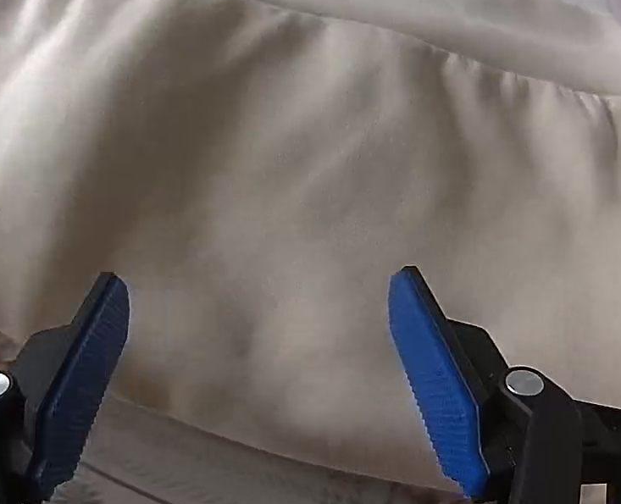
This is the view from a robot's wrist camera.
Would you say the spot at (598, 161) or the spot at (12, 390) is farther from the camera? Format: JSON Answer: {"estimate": "spot at (598, 161)"}
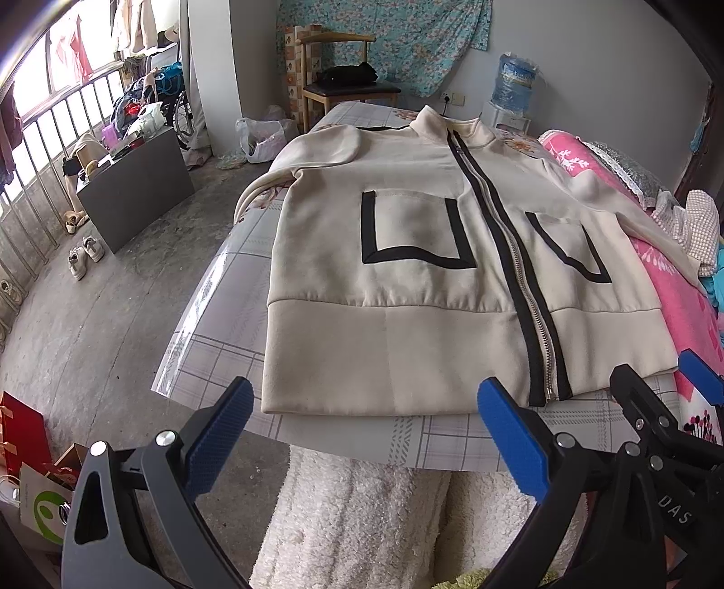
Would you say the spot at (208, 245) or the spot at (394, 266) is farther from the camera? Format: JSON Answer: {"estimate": "spot at (208, 245)"}
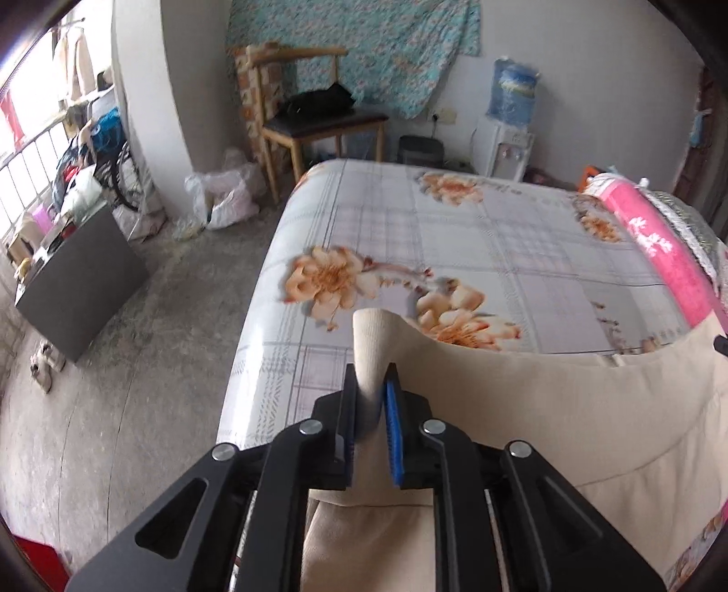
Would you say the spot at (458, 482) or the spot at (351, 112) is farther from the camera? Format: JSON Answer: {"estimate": "spot at (351, 112)"}
